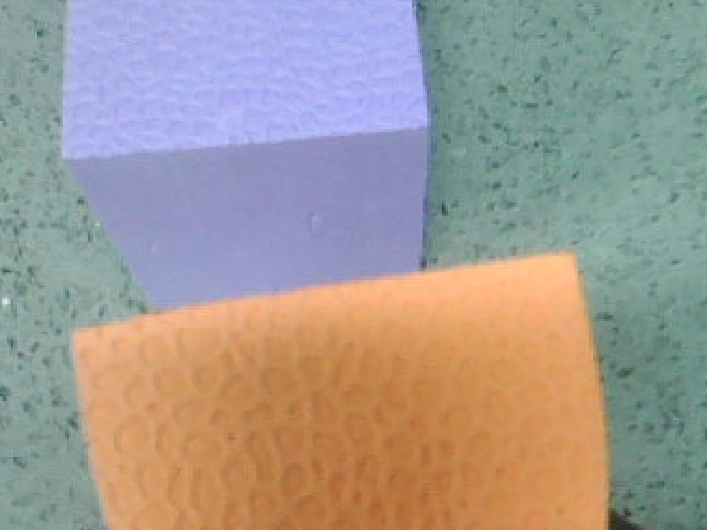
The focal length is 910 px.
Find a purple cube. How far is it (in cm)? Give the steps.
Position in the image: (247, 105)
Opposite edges: (62, 132), (428, 132)
Apparent size = 428 - 62 = 366 px
Real size ≈ 5.9 cm
Distance = focal length * real size / apparent size = 910 * 5.9 / 366 = 14.7 cm
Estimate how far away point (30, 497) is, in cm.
18.9
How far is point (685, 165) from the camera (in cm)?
21.0
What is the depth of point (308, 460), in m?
0.10
